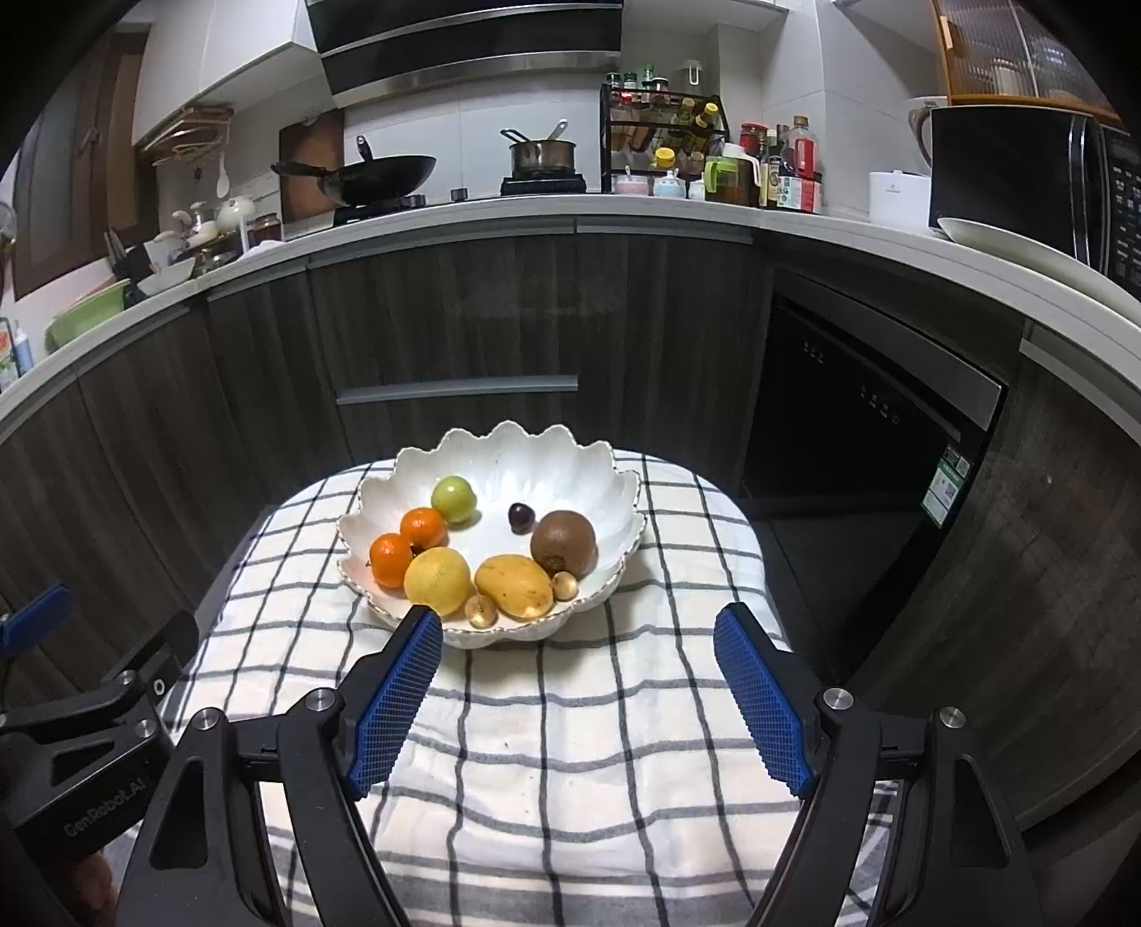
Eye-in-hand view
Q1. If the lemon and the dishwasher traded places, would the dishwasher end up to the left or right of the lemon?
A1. Left.

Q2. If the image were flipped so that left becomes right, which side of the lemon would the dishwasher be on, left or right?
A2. Left.

